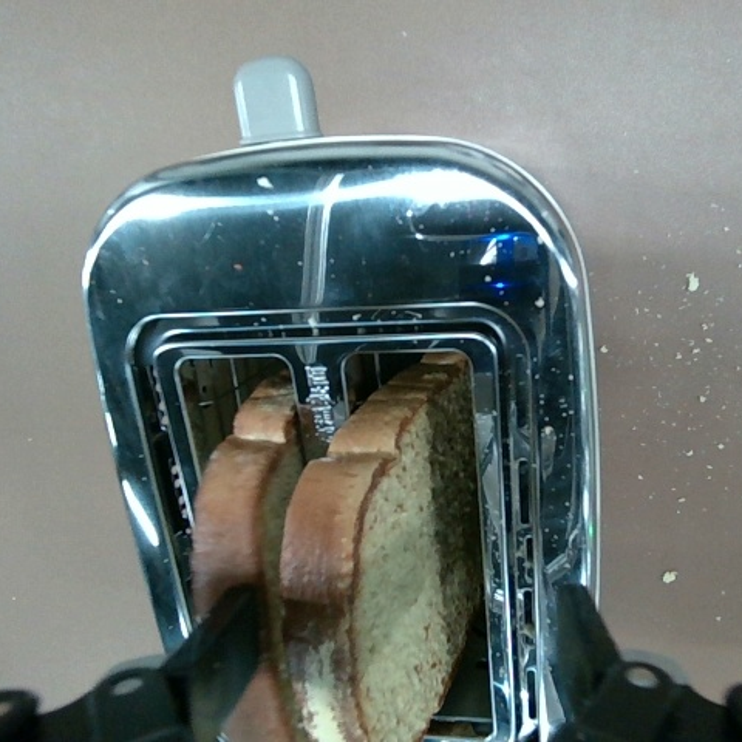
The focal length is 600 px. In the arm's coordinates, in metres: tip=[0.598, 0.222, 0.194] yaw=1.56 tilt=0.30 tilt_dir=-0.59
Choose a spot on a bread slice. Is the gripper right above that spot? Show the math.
Bread slice: at (381, 565)
Spot straight below the gripper: (410, 597)
Offset right in the picture ≈ -0.005 m
Offset up in the picture ≈ 0.017 m
Picture right, in the arm's axes = (cos(yaw), sin(yaw)) = (cos(1.56), sin(1.56)) = (0.011, 1.000)
Picture up, in the arm's axes = (-sin(yaw), cos(yaw)) = (-1.000, 0.011)
Move = offset right * picture right + offset up * picture up = -0.005 * (0.011, 1.000) + 0.017 * (-1.000, 0.011) = (-0.017, -0.005) m
Goal = tip + move = (0.598, 0.222) + (-0.017, -0.005) = (0.581, 0.217) m
Distance to move = sqrt((-0.017)^2 + (-0.005)^2) = 0.018 m
Lined up (within 0.02 m)? 0.018 < 0.02, so yes
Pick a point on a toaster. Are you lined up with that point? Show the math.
Toaster: at (305, 255)
Spot straight below the gripper: (410, 597)
Offset right in the picture ≈ -0.029 m
Offset up in the picture ≈ 0.092 m
Picture right, in the arm's axes = (cos(yaw), sin(yaw)) = (cos(1.56), sin(1.56)) = (0.011, 1.000)
Picture up, in the arm's axes = (-sin(yaw), cos(yaw)) = (-1.000, 0.011)
Move = offset right * picture right + offset up * picture up = -0.029 * (0.011, 1.000) + 0.092 * (-1.000, 0.011) = (-0.092, -0.028) m
Goal = tip + move = (0.598, 0.222) + (-0.092, -0.028) = (0.506, 0.194) m
Distance to move = sqrt((-0.092)^2 + (-0.028)^2) = 0.096 m
Lined up (within 0.02 m)? 0.096 >= 0.02, so no
